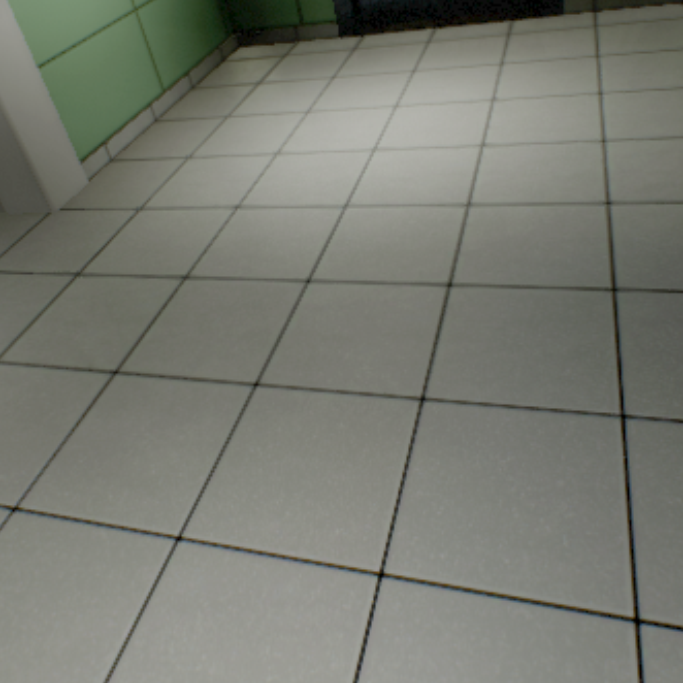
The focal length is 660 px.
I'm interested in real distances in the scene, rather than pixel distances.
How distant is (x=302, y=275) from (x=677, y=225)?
4.23 ft

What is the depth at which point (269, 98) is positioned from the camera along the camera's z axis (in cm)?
378

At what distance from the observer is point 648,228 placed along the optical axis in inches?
86.8

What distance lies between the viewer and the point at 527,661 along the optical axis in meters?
1.32

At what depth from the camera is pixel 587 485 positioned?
61.3 inches

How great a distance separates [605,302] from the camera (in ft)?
6.50

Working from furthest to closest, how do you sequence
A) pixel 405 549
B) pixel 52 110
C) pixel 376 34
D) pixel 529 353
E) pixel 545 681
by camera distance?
pixel 376 34 > pixel 52 110 > pixel 529 353 > pixel 405 549 > pixel 545 681

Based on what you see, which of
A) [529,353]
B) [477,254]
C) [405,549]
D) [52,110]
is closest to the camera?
[405,549]

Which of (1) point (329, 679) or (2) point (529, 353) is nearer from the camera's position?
(1) point (329, 679)

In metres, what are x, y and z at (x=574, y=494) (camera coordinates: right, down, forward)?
(0.52, 0.33, 1.55)

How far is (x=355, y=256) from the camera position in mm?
2391

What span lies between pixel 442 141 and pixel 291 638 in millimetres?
2227

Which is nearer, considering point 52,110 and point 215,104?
point 52,110

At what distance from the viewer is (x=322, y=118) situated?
11.2 ft

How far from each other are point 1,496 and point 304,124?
2.31 m

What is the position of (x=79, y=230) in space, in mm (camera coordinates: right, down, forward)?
(-1189, -520, 2943)

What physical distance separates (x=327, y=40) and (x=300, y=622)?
405 centimetres

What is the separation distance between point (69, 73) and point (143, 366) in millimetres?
1877

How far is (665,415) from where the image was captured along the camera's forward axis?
1.65 m

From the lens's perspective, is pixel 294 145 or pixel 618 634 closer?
pixel 618 634

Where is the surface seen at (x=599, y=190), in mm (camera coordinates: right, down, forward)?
(965, -575, 2422)

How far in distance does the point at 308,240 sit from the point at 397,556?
1.35m

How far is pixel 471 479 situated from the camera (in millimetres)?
1624
